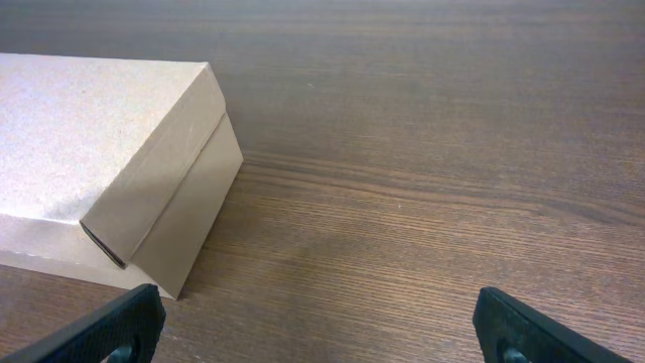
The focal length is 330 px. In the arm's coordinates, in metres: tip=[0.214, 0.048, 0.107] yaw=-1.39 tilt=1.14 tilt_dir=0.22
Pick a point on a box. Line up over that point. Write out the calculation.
Box: pixel (122, 155)
Going straight down, the gripper lands: below the image
Gap right in the image ~ -0.104 m
Gap up in the image ~ 0.083 m
Image right, in the arm's axes = (cos(yaw), sin(yaw)) = (cos(-1.39), sin(-1.39)) = (0.180, -0.984)
Image up, in the arm's axes = (-sin(yaw), cos(yaw)) = (0.984, 0.180)
Move = gap right * image right + gap up * image up = -0.104 * (0.180, -0.984) + 0.083 * (0.984, 0.180) = (0.063, 0.117) m
Target = tip + move = (0.214, 0.048) + (0.063, 0.117) = (0.277, 0.165) m
Distance to move = sqrt(0.063**2 + 0.117**2) = 0.133 m
Already lined up (within 0.02 m)? 0.133 >= 0.02, so no
